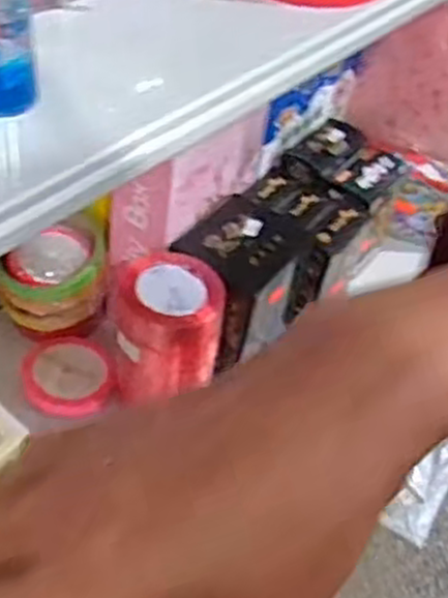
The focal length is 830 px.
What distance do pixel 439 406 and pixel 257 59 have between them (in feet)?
0.77

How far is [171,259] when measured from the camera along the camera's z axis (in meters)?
0.68

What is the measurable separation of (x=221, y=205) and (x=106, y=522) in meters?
0.56

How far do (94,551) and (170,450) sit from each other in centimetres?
3.1

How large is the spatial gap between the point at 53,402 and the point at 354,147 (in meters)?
0.39

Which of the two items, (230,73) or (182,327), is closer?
(230,73)

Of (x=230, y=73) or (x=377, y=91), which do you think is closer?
(x=230, y=73)

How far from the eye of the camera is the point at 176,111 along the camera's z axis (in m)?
0.36

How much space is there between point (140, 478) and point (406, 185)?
693 mm

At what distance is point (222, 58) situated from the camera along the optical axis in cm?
40.4

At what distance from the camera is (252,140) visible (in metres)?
0.76

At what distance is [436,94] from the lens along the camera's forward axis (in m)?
0.85

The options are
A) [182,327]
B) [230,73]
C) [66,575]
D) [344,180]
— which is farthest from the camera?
[344,180]

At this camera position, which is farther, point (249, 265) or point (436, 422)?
point (249, 265)

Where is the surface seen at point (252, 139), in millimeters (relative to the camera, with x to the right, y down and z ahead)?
(27, -149, 763)

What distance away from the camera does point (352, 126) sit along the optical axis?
0.88 meters

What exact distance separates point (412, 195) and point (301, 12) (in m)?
0.46

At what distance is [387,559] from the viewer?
1.58m

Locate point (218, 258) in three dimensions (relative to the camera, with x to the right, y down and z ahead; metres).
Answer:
(-0.004, -0.035, 0.700)

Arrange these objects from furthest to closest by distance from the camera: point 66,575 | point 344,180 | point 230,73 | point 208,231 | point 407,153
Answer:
point 407,153, point 344,180, point 208,231, point 230,73, point 66,575

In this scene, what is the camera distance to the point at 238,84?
0.39 metres

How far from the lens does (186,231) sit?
717 mm

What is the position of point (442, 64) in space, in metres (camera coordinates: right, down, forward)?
(0.219, -0.235, 0.826)
